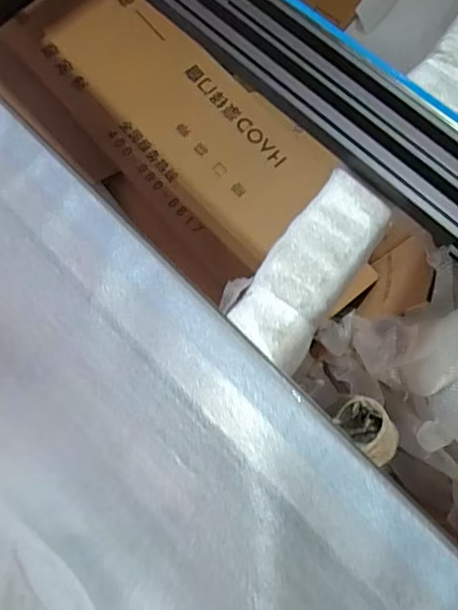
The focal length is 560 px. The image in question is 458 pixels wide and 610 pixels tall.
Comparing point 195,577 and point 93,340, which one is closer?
point 195,577

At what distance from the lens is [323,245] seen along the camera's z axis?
63.2 cm

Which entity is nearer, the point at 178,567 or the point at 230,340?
the point at 178,567

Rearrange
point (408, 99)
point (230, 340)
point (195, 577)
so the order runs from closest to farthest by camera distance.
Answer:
point (195, 577), point (230, 340), point (408, 99)

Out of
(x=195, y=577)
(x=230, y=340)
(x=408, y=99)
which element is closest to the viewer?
(x=195, y=577)

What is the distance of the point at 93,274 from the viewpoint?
21.24 inches

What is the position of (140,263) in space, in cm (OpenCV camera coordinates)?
(-7.6, -3.8, 53.5)

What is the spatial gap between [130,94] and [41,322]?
4.565ft

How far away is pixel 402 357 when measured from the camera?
1.19 m

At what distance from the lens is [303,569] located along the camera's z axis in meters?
0.41

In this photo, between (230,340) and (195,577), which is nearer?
(195,577)

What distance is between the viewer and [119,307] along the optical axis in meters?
0.52

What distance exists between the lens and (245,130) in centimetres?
159.9

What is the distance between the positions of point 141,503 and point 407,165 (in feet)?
1.51

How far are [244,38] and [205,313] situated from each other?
42.0 centimetres

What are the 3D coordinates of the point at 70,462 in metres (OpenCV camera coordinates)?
(-0.127, 0.132, 0.495)

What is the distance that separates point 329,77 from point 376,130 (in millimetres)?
97

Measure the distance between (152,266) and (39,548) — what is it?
0.801 feet

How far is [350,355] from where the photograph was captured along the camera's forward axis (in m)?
1.38

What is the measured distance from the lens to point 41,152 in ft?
1.97

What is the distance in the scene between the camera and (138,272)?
532 millimetres

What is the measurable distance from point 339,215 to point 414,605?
41.0cm

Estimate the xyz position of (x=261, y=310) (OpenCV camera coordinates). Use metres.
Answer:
(0.041, 0.006, 0.622)
